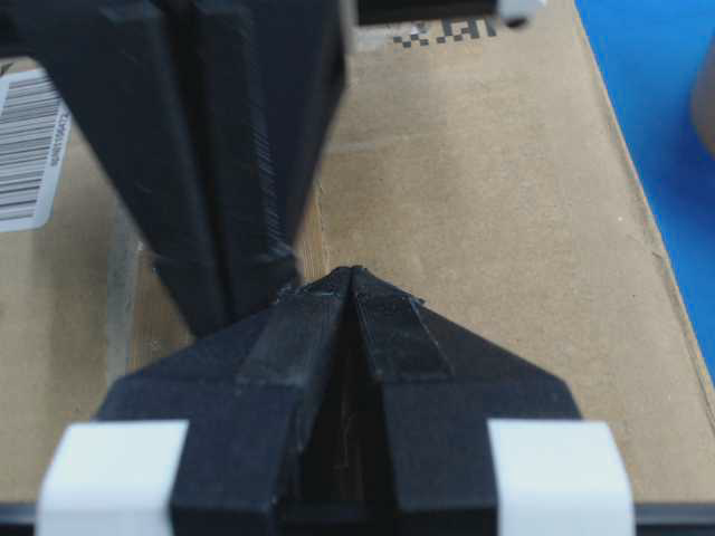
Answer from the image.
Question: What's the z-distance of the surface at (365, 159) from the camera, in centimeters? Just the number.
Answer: 19.5

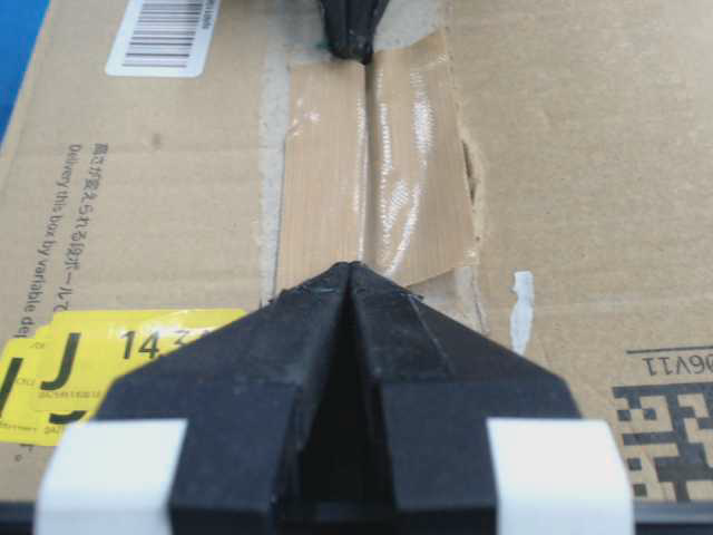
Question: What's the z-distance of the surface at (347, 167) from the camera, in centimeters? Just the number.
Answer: 17.5

